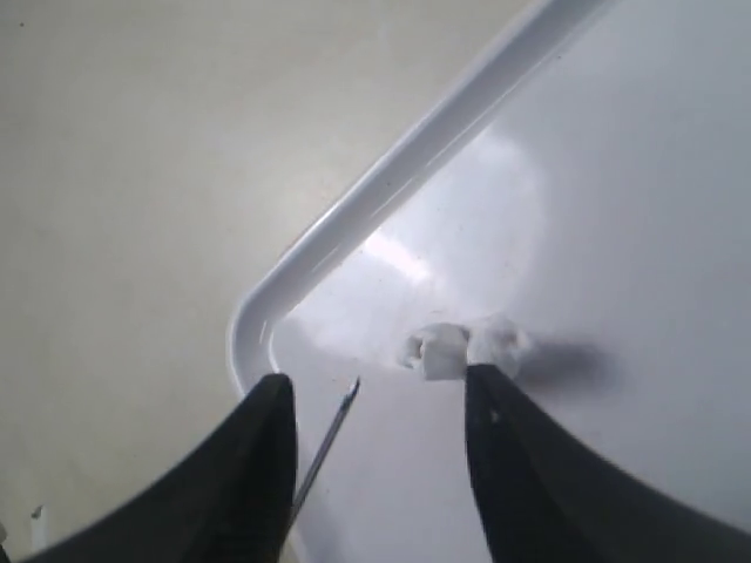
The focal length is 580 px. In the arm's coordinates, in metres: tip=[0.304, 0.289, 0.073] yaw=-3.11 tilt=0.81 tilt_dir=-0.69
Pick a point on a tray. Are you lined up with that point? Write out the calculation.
Tray: pixel (569, 196)
Spot straight below the gripper: (536, 393)
Error right in the picture ~ 0.012 m
Error up in the picture ~ 0.064 m
Picture right, in the arm's axes = (cos(yaw), sin(yaw)) = (cos(-3.11), sin(-3.11)) = (-1.000, -0.032)
Picture up, in the arm's axes = (-sin(yaw), cos(yaw)) = (0.032, -1.000)
Move = error right * picture right + error up * picture up = 0.012 * (-1.000, -0.032) + 0.064 * (0.032, -1.000) = (-0.010, -0.064) m
Goal = tip + move = (0.304, 0.289) + (-0.010, -0.064) = (0.294, 0.225) m
Length of the move = sqrt((-0.010)**2 + (-0.064)**2) = 0.065 m
Lined up (within 0.02 m)? 0.065 >= 0.02, so no
